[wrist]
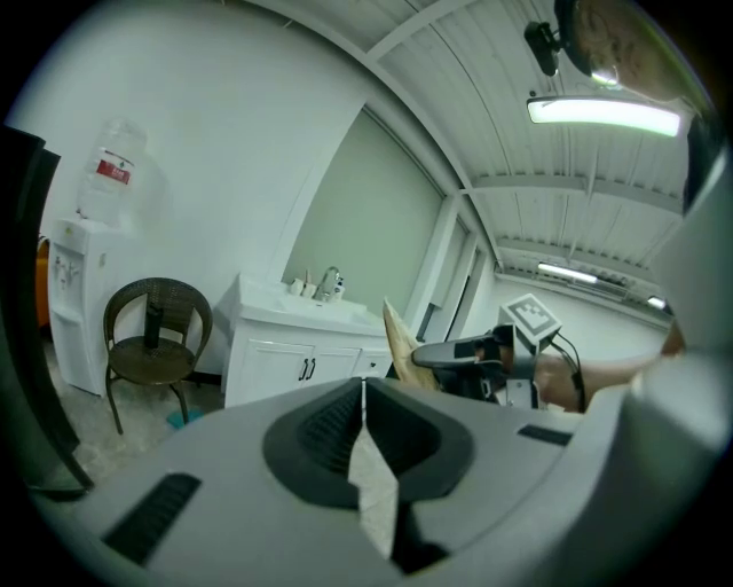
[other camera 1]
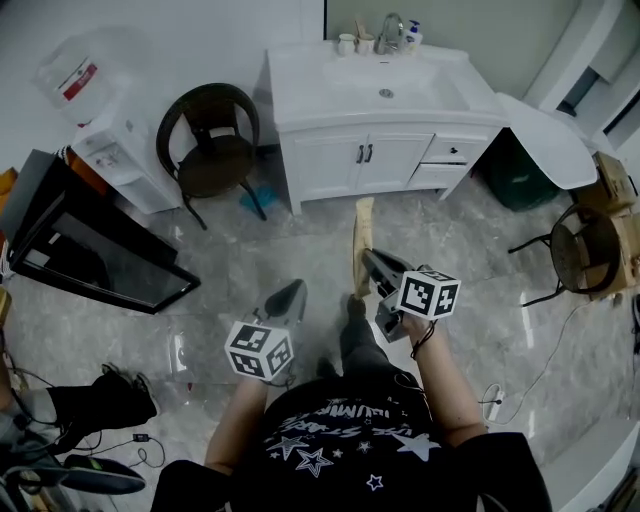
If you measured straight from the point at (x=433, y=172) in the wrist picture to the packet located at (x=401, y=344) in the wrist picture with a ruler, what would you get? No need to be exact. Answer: Approx. 8 feet.
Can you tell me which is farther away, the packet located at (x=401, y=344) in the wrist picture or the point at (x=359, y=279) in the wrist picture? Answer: The point at (x=359, y=279) in the wrist picture.
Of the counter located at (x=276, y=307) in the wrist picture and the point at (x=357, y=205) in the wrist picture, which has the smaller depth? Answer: The counter located at (x=276, y=307) in the wrist picture.
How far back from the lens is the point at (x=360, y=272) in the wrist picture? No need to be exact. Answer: Approx. 5 feet.
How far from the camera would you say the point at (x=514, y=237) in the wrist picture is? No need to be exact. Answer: Approx. 9 feet.
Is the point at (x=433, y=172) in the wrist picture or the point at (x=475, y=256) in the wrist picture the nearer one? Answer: The point at (x=433, y=172) in the wrist picture.
